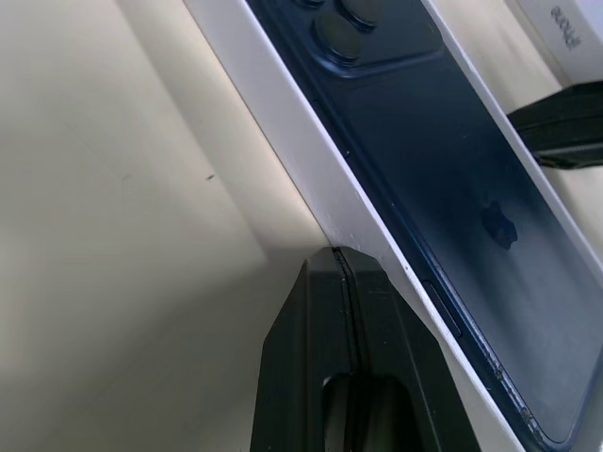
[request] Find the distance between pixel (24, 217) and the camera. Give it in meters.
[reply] 0.075 m
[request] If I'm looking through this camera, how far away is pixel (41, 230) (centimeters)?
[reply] 7.5 cm
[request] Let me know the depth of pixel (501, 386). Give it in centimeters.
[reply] 8.8 cm
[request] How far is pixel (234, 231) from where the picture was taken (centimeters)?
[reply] 9.6 cm
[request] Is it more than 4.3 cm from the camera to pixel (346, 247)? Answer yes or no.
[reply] yes
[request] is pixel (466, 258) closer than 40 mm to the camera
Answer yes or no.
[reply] no
